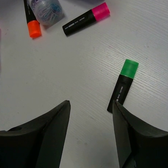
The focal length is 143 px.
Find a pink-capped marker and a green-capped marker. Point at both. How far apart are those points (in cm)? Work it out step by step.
Pink-capped marker: pixel (86, 19), depth ≈ 29.1 cm
Green-capped marker: pixel (123, 86), depth ≈ 26.2 cm
Offset across the image ≈ 15.4 cm
Depth offset = 29.1 - 26.2 = 2.9 cm
Distance = √(offset across the image² + depth offset²) = √(15.4² + 2.9²) = 15.7 cm
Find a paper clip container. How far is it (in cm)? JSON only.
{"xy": [46, 10], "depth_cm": 28.2}
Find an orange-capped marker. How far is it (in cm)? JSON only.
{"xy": [30, 17], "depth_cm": 32.3}
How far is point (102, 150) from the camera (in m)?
0.271
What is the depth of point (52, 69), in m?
0.314
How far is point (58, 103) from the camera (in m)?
0.301
